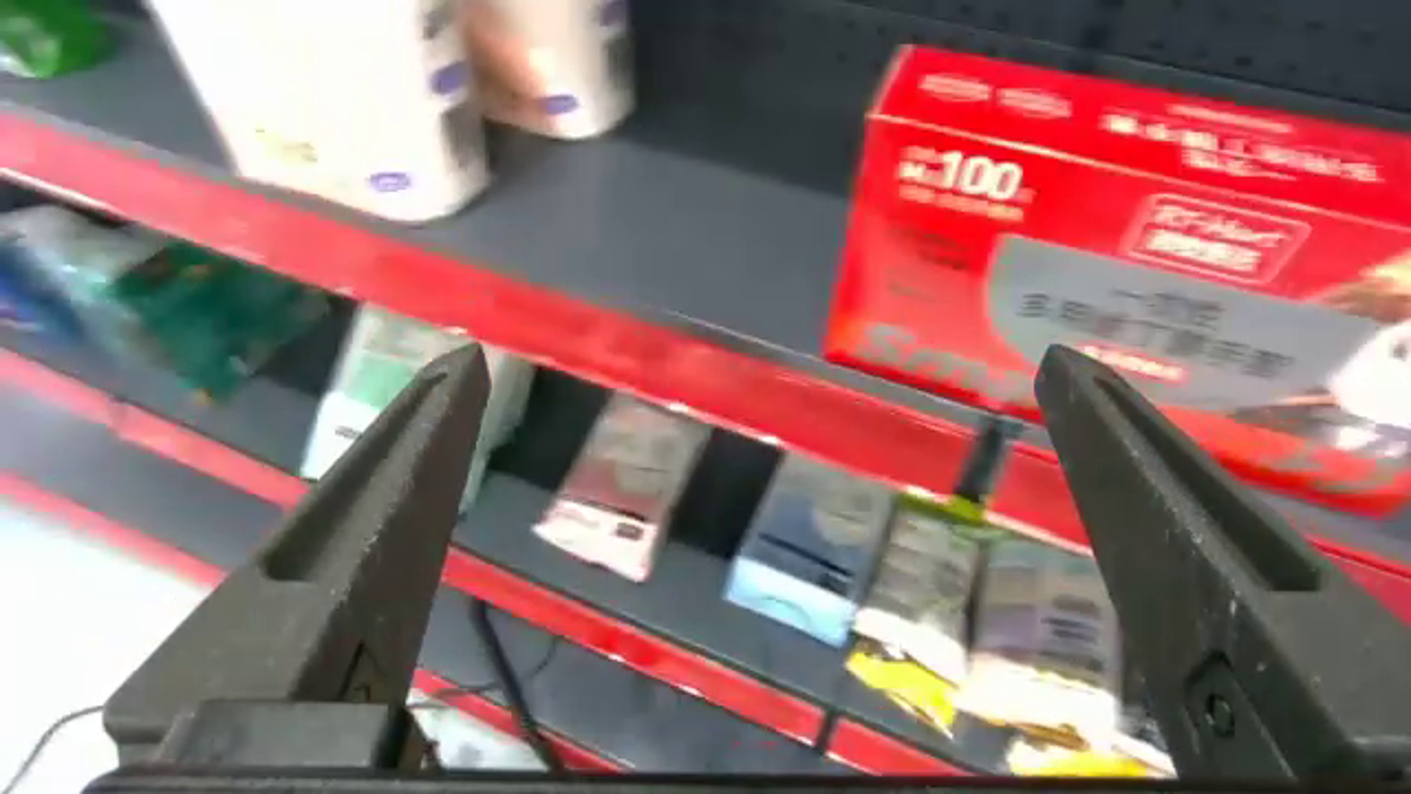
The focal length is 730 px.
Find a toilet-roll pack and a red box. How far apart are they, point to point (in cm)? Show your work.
Toilet-roll pack: at (331, 89), depth ≈ 36.1 cm
Red box: at (1147, 243), depth ≈ 24.9 cm
Gap across the image ≈ 35.1 cm
Depth gap = 36.1 - 24.9 = 11.2 cm
Total distance = sqrt(gap across the image^2 + depth gap^2) = sqrt(35.1^2 + 11.2^2) = 36.8 cm
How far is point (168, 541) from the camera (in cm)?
109.7
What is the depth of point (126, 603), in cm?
117.0
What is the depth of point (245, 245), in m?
0.46
